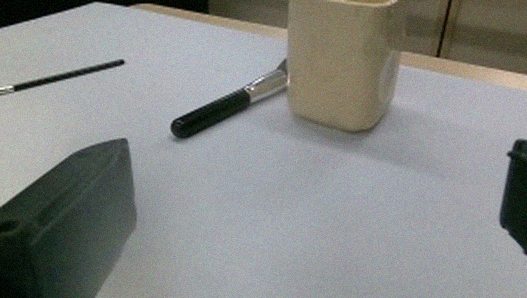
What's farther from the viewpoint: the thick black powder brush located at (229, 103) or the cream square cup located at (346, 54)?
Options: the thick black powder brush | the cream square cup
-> the thick black powder brush
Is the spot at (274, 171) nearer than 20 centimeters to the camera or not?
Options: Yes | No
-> No
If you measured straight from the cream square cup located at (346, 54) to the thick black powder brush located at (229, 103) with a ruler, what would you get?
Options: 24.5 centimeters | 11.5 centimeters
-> 11.5 centimeters
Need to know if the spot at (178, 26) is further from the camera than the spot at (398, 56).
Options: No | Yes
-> Yes
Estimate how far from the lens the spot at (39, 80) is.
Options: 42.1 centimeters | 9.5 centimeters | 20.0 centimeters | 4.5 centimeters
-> 42.1 centimeters
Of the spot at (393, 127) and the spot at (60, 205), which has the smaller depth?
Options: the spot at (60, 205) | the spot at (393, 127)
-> the spot at (60, 205)
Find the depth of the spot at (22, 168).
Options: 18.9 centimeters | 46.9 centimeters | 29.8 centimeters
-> 29.8 centimeters
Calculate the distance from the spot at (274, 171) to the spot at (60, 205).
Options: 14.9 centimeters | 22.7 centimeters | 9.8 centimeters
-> 22.7 centimeters
